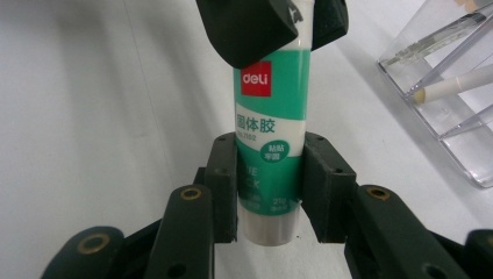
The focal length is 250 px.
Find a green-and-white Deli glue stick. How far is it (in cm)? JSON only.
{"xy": [271, 83], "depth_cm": 7.7}
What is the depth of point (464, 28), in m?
0.159
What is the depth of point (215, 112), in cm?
16.5
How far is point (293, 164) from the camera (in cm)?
8.7
